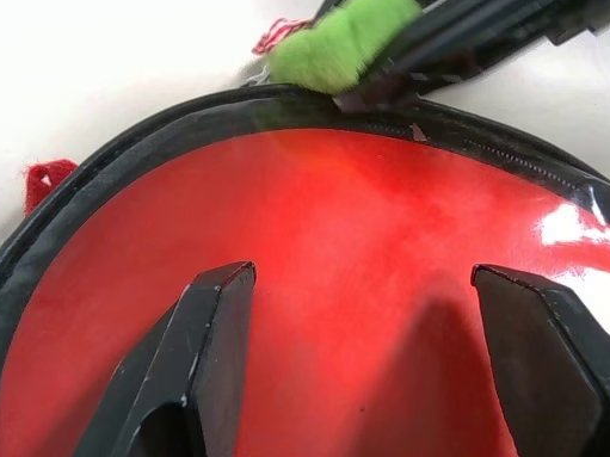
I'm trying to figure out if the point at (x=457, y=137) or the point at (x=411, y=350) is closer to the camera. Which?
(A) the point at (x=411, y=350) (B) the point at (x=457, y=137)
A
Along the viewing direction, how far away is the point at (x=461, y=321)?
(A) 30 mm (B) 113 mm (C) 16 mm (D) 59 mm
B
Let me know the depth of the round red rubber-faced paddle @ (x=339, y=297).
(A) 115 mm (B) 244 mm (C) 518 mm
A
